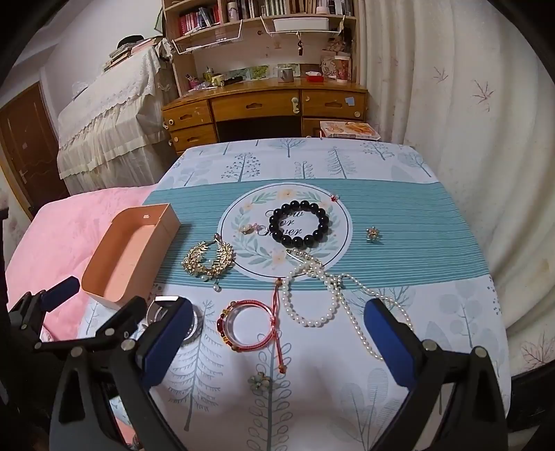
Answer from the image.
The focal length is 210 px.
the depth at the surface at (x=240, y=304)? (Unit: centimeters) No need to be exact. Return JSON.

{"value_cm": 24}

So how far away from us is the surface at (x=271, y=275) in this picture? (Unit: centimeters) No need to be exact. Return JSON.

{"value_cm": 26}

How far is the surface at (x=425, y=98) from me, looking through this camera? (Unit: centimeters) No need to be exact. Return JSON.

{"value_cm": 40}

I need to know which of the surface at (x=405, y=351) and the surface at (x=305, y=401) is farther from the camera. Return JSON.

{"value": "surface at (x=305, y=401)"}

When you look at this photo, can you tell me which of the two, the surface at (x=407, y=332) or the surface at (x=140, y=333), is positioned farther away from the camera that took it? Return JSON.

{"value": "surface at (x=140, y=333)"}

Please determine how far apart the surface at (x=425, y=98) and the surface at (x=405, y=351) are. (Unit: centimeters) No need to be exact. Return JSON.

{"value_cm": 67}

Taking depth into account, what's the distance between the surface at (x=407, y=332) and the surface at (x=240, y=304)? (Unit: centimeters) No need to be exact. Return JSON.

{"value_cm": 19}

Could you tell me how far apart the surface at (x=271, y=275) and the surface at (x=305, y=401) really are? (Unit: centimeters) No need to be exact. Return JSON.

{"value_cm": 16}

